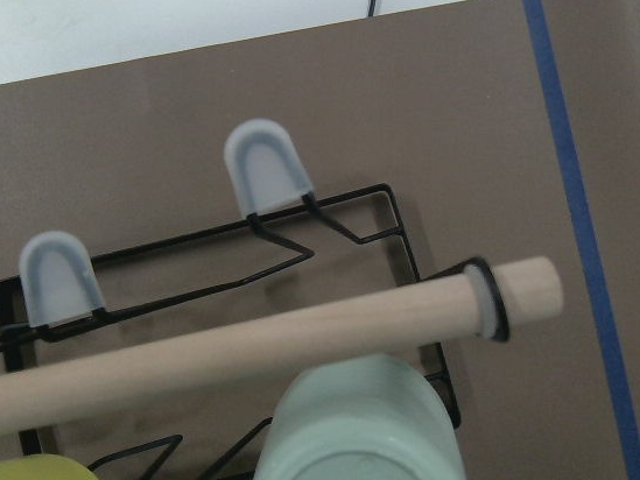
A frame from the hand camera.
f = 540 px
How distant is the spot at pixel (435,133) from the spot at pixel (455,80)? Answer in centimetres. Answer in a sentence. The distance of the spot at pixel (455,80) from the spot at pixel (435,133) is about 3 cm.
what's the real distance the spot at pixel (321,253) to the spot at pixel (206,312)
Answer in centimetres. Answer in a sentence. Measured in 3D, the distance from the spot at pixel (321,253) to the spot at pixel (206,312) is 7 cm.
Estimate how far from the lens the spot at pixel (619,128) is. Answer in centimetres. Answer in a sentence. The picture puts the spot at pixel (619,128) at a depth of 30 cm.
